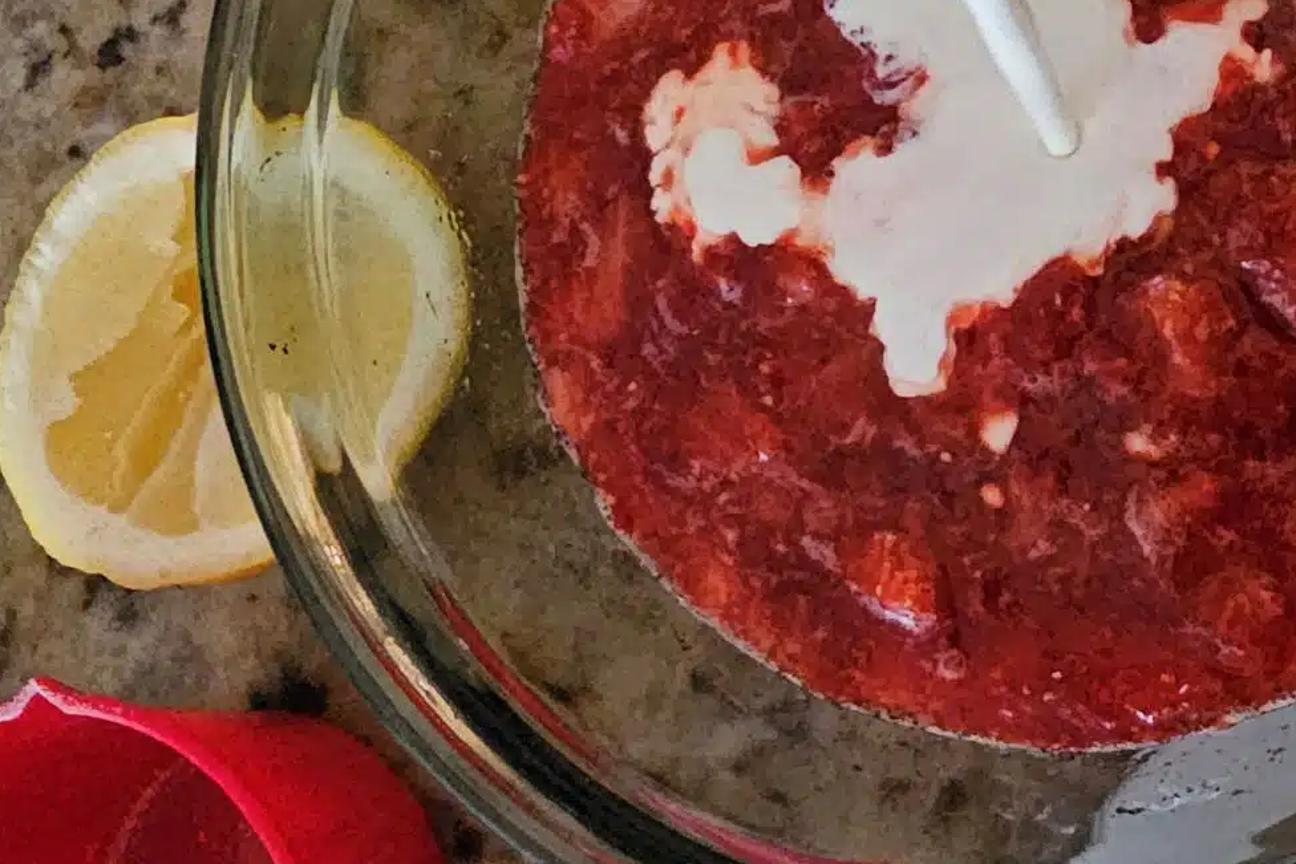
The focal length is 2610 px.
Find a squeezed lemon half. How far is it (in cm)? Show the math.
Pixel: (150, 360)
Edges: (11, 487), (436, 190)
Size in pixels = sqrt((436 - 11)^2 + (487 - 190)^2) = 518 px
Real size: about 6.4 cm
Depth = focal length * real size / size in pixels = 2610 * 6.4 / 518 = 32.2 cm
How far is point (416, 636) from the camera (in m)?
0.286
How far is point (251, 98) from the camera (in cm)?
29.5
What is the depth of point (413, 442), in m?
0.304
